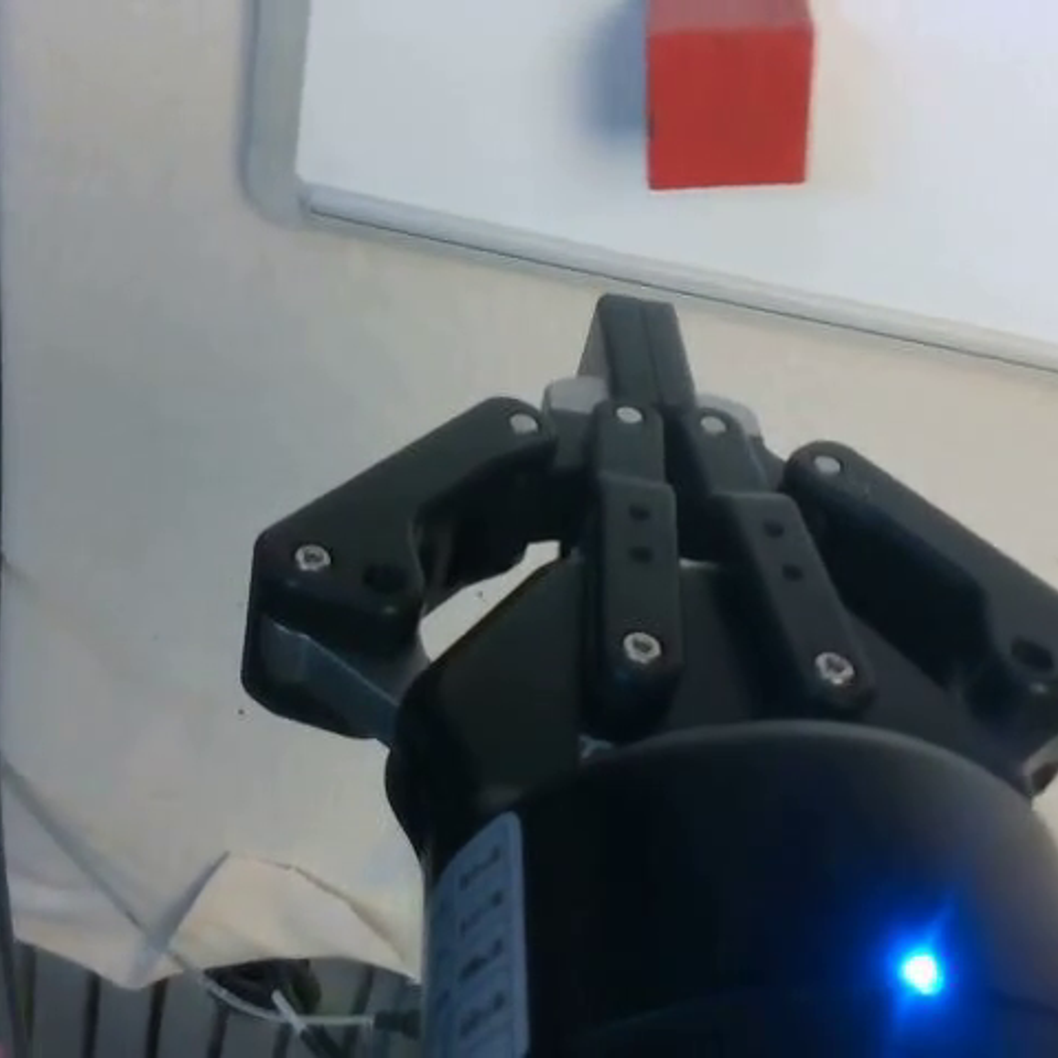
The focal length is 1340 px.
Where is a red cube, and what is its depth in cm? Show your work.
Location: (728, 87)
Opposite edges: (646, 95), (810, 95)
Span in the image = 810 - 646 = 164 px
Real span ≈ 4.8 cm
Depth = focal length × real span / span in the image = 1340 × 4.8 / 164 = 39.2 cm
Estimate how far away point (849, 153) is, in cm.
47.0
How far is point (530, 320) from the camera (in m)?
0.52
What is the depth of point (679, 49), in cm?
39.6
